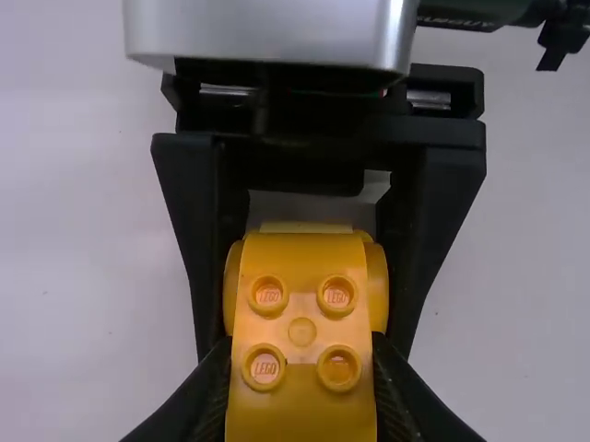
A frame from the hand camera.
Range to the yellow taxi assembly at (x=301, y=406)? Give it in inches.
3.0 inches.
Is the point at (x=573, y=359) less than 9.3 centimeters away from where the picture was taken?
No.
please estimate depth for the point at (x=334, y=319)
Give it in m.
0.085 meters.
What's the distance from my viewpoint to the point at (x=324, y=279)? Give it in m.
0.087 meters.
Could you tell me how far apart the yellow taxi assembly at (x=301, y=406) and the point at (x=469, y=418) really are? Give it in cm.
8.1 centimeters.
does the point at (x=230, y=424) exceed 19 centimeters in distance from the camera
No.
